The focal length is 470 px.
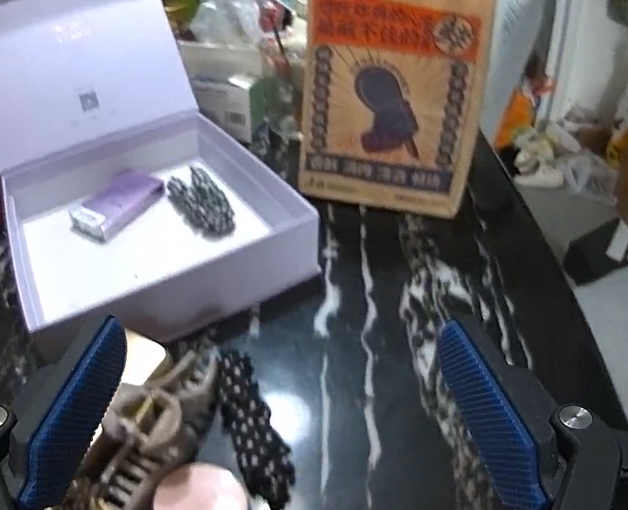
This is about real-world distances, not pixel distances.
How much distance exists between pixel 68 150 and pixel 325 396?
13.18 inches

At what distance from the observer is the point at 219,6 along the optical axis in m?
0.539

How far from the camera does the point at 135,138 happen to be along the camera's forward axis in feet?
1.473

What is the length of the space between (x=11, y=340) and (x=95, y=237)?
0.427ft

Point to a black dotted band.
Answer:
[256, 424]

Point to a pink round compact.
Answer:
(202, 505)

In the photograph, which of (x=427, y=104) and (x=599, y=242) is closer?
(x=427, y=104)

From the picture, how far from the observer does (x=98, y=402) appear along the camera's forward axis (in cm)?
9.8

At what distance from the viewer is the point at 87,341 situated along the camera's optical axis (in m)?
0.100

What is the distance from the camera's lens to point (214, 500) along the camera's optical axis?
222mm

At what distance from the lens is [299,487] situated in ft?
0.824

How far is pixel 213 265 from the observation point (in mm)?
313

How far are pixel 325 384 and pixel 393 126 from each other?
222 mm

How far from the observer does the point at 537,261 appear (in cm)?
39.3

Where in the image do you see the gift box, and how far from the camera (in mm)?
[279, 232], 334 mm

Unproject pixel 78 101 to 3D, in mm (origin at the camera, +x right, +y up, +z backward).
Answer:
(-238, 150, -416)

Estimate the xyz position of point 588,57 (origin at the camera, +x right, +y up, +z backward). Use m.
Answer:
(1.244, 0.827, -1.711)

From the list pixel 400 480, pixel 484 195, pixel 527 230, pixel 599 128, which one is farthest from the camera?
pixel 599 128

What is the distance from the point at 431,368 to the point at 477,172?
270 millimetres

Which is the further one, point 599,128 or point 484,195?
point 599,128
